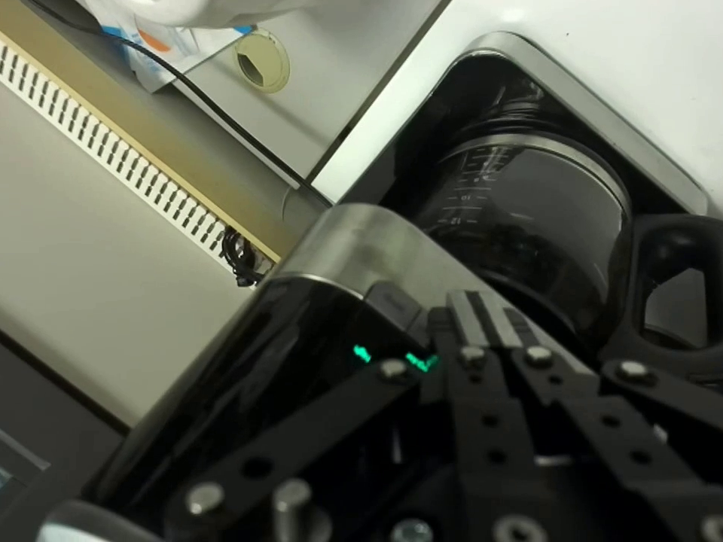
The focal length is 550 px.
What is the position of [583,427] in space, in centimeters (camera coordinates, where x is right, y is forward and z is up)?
(3.9, 9.6, -2.8)

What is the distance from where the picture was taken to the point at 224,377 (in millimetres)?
152

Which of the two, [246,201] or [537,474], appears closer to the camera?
[537,474]

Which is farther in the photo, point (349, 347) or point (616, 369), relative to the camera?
point (349, 347)

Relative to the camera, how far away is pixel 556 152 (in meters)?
0.316

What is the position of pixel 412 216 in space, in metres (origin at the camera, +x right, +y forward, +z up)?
(0.029, 0.314, 0.031)

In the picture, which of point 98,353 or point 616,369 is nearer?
point 616,369

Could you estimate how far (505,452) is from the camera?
9.0 cm

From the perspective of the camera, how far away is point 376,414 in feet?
0.352

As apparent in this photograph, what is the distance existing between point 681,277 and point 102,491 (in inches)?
12.91

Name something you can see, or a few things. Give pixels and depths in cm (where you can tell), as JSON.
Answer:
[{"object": "grey keys", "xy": [394, 302], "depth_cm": 17.0}, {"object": "black linkage", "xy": [300, 433], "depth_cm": 10.1}, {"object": "steel band", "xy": [371, 242]}, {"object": "glossy panel", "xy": [280, 353], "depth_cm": 15.8}, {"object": "carafe", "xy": [529, 219], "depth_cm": 28.1}]

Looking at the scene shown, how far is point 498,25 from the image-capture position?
36.6cm

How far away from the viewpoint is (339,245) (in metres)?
0.185

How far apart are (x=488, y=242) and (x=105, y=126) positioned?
1.600 feet

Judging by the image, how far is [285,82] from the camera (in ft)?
2.080

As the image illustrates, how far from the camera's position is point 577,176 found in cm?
30.8

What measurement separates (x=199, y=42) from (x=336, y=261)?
54.3cm

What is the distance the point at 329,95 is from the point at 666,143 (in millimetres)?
374
